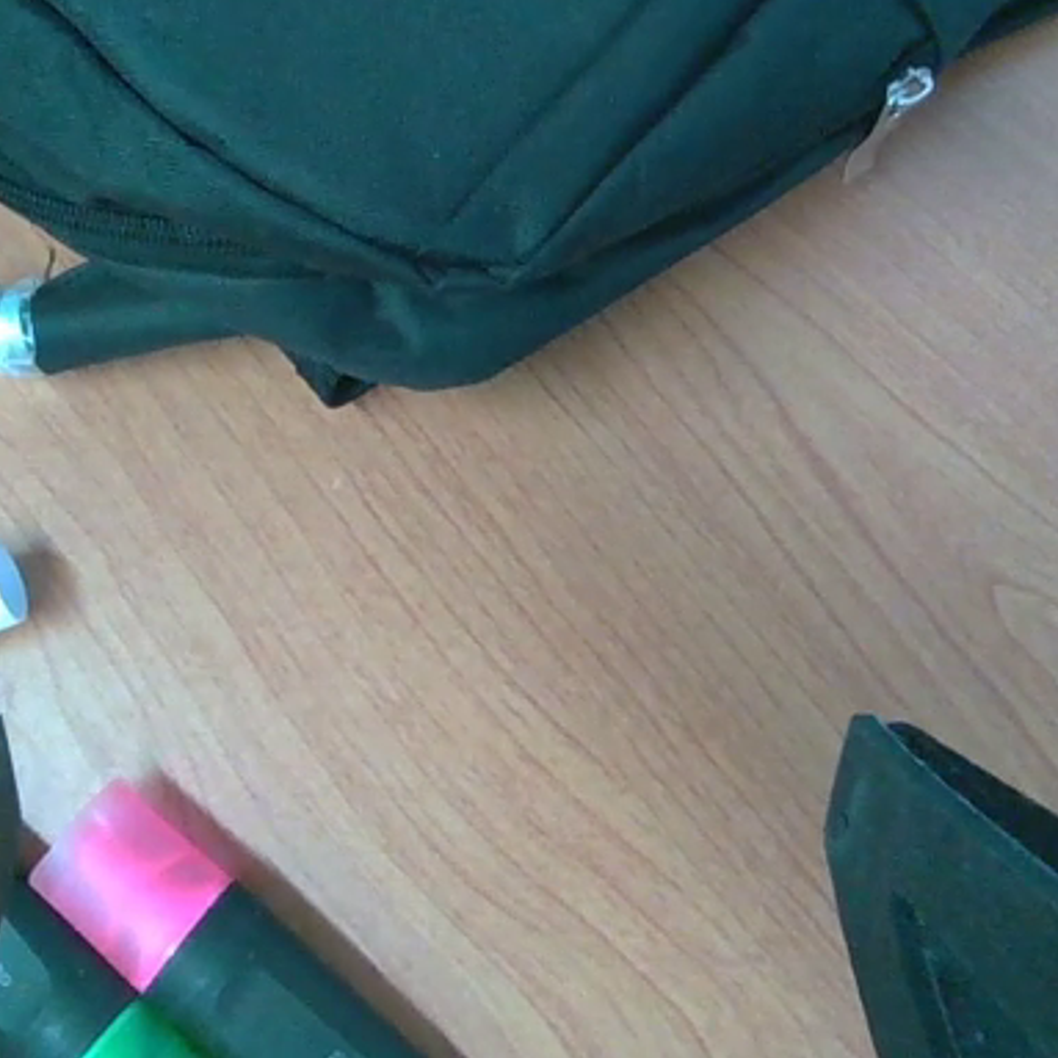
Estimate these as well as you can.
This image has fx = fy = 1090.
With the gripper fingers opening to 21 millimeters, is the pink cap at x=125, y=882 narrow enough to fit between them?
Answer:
no
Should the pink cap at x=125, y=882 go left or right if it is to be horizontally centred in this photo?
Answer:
right
